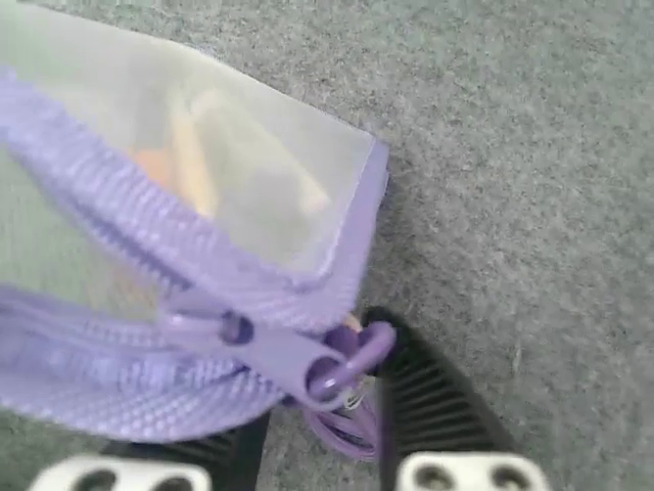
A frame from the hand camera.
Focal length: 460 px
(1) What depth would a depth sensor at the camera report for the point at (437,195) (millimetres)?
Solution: 244
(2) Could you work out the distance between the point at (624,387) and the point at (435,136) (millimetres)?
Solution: 156
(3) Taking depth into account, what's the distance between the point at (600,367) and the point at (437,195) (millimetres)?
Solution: 113
